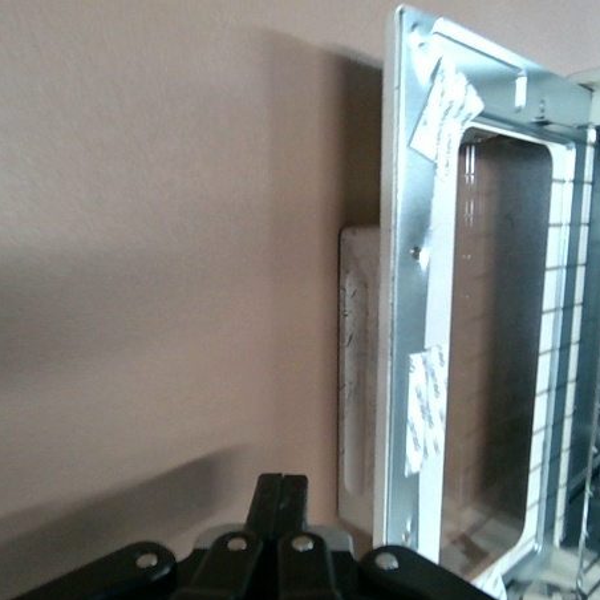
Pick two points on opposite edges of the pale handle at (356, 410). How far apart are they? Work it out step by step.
True span ≈ 13.5 cm
Opposite edges: (355, 526), (359, 227)
Span in the image = √((359 − 355)² + (526 − 227)²) = 299 px
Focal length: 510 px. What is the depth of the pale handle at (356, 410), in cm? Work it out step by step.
Distance from the camera = focal length × true span / span in the image = 510 × 13.5 / 299 = 23.0 cm
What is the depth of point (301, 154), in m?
0.20
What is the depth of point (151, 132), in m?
0.15
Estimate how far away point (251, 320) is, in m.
0.19
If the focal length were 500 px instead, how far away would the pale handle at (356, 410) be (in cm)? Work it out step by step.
Distance from the camera = focal length × true span / span in the image = 500 × 13.5 / 299 = 22.6 cm
